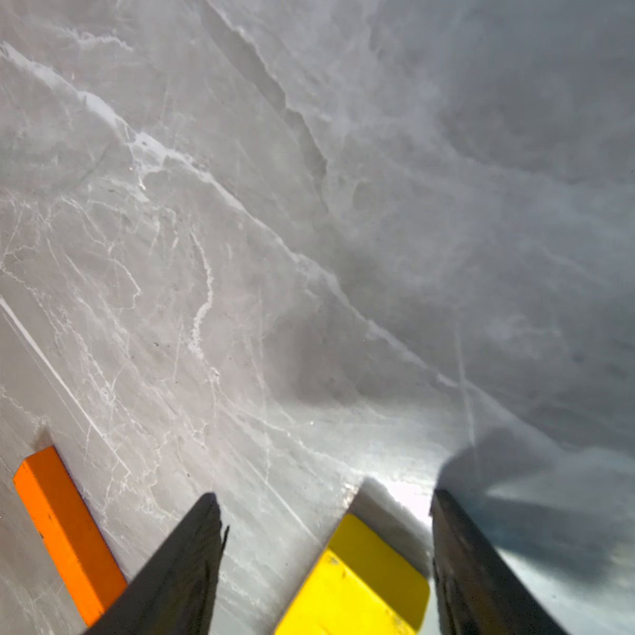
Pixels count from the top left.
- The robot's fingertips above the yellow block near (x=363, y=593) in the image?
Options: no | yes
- yes
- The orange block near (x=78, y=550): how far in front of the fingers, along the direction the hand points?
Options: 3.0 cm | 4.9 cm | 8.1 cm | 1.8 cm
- 4.9 cm
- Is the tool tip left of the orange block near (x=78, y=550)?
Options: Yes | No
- No
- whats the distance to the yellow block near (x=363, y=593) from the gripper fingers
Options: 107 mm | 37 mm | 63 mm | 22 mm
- 22 mm
